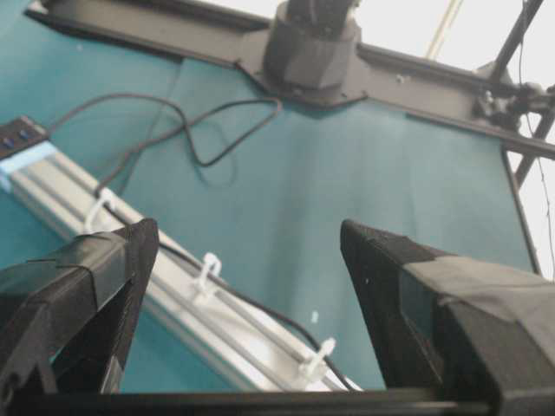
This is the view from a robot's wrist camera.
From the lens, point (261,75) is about 0.79 metres away.
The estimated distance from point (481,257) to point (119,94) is 0.49 metres.
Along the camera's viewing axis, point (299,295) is 0.54 metres out.
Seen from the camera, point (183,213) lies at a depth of 0.59 metres.
